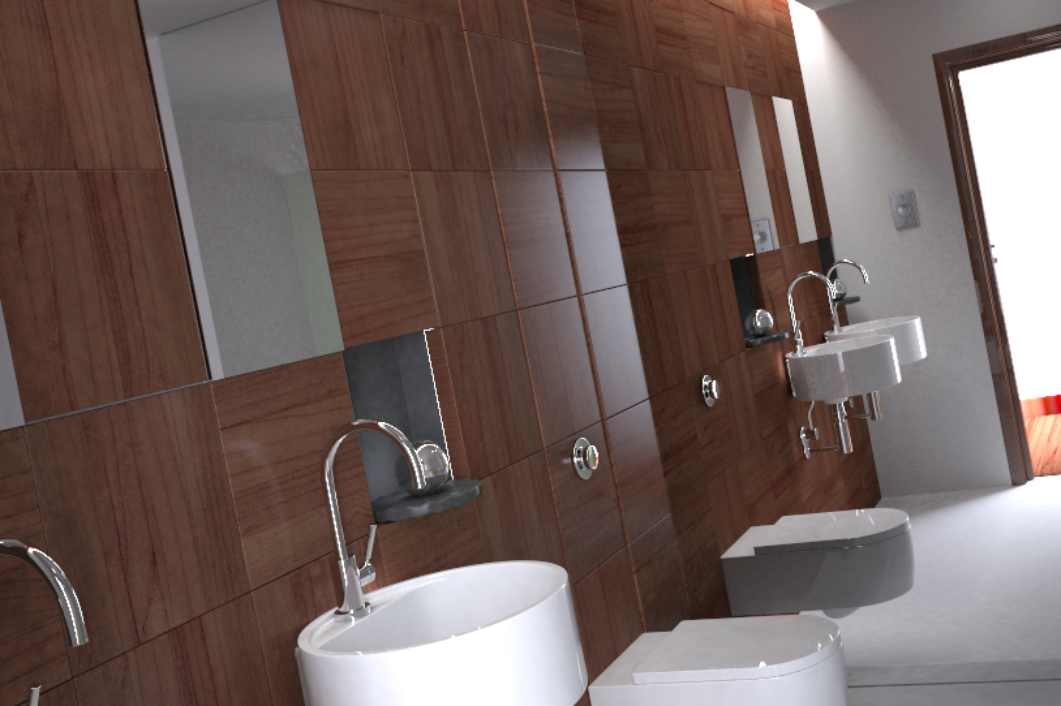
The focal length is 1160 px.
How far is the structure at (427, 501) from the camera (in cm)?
215.1
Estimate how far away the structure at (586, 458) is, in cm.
273.6
